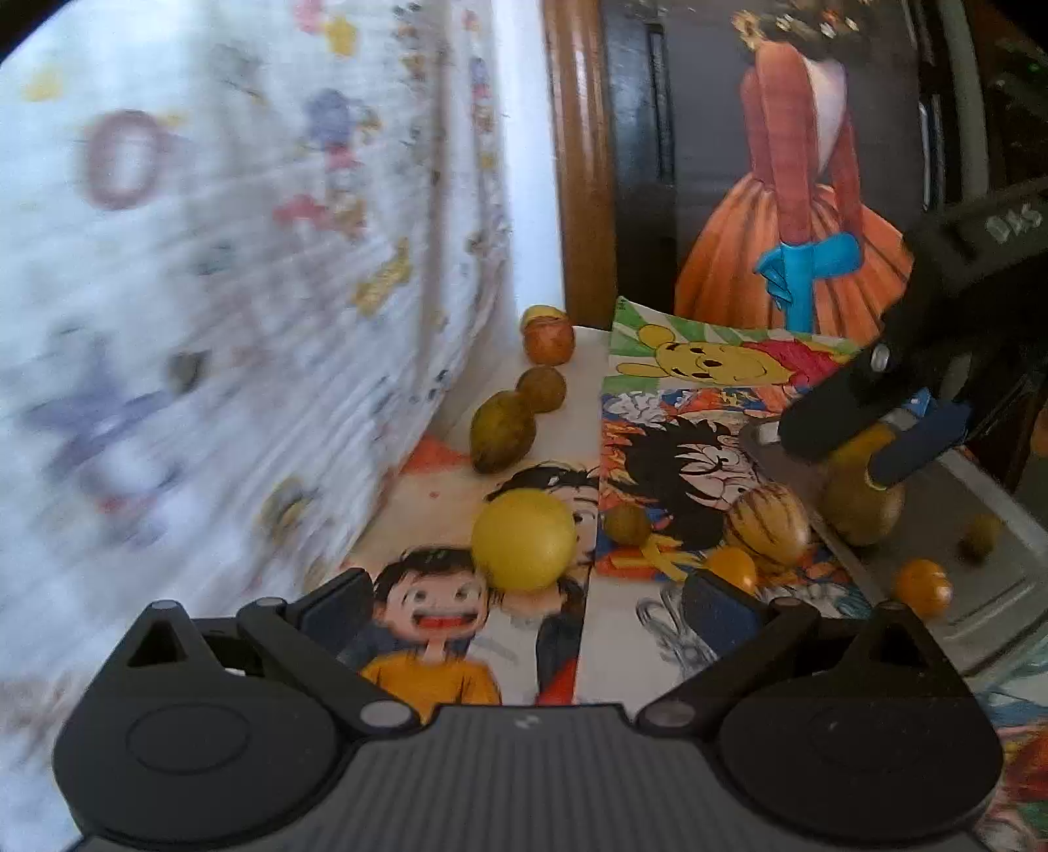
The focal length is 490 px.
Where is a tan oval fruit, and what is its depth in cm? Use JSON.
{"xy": [540, 386], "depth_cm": 45.4}
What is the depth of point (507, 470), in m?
0.38
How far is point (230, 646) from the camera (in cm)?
7.9
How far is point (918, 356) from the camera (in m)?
0.09
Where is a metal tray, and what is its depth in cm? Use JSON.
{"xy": [944, 510], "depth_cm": 27.0}
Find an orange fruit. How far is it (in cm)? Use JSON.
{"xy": [922, 584], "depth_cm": 19.7}
